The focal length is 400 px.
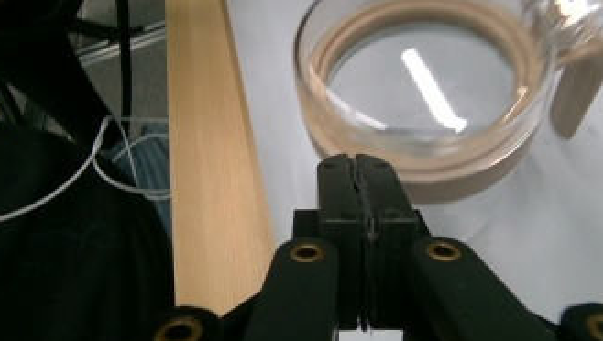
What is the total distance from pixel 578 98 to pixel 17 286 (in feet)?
0.940

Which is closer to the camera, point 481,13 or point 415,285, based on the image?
point 415,285

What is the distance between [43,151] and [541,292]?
30.2 cm

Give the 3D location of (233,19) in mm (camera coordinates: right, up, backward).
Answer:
(-50, 112, -293)

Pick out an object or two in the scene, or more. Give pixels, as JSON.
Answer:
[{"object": "jar", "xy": [424, 96]}]

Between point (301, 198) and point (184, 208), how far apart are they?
0.238 feet

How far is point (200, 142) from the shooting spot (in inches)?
10.12

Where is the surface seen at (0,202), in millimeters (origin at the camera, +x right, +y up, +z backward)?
(-176, -19, -241)

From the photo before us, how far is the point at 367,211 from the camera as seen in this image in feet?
0.266

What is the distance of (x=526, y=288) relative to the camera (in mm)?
174

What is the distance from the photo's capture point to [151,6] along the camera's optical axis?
1.056 metres

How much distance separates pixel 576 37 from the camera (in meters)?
0.115

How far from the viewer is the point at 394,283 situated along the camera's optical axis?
77 mm

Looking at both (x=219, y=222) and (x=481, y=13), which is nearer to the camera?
(x=481, y=13)

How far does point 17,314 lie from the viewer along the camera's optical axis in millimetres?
216

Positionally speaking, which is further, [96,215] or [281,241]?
[96,215]

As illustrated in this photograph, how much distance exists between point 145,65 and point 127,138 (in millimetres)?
726

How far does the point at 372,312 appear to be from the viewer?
0.257 feet
